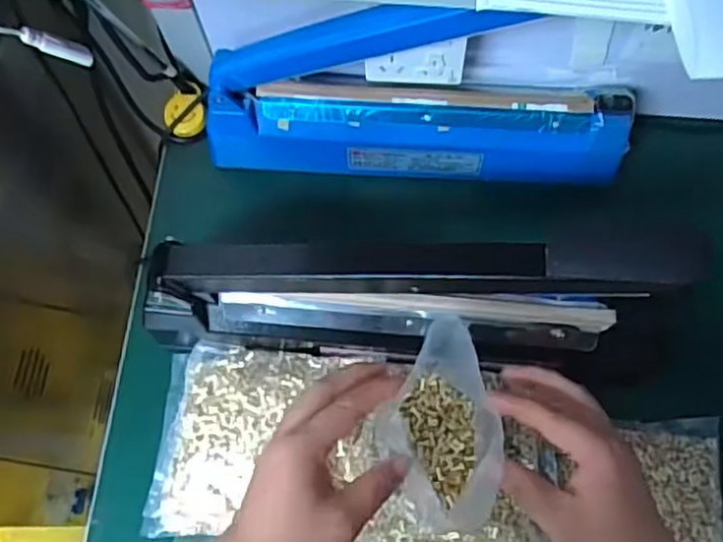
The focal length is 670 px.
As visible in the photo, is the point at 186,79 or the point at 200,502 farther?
the point at 186,79

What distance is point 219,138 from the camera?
640 mm

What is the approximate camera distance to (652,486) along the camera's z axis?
55.3 centimetres

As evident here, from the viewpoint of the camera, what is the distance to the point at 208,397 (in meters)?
0.564

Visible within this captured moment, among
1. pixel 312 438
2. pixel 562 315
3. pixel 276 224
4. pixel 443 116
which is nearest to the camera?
pixel 312 438

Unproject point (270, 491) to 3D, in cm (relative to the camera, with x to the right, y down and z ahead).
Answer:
(-5.3, 12.9, 40.1)

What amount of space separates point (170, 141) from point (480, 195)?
34.6 cm

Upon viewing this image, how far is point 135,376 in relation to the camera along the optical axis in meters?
0.610

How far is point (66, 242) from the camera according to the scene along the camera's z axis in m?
0.872

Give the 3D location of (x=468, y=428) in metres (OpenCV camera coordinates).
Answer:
(0.079, 0.116, 0.496)

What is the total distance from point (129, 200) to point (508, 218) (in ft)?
1.489

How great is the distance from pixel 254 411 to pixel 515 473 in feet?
0.740

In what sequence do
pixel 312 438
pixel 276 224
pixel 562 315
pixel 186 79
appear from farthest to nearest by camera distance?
pixel 276 224 → pixel 186 79 → pixel 562 315 → pixel 312 438

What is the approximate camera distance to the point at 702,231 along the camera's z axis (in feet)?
2.550

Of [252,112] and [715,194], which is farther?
[715,194]

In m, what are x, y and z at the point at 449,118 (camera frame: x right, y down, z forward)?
(0.080, -0.139, 0.609)

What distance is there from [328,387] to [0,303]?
20.56 inches

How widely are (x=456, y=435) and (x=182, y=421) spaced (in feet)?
0.749

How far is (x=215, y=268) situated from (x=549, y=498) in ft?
1.475

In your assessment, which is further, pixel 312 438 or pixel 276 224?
pixel 276 224

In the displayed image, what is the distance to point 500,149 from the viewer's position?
627 mm

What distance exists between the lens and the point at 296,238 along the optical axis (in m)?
0.765

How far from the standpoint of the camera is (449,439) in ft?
1.623
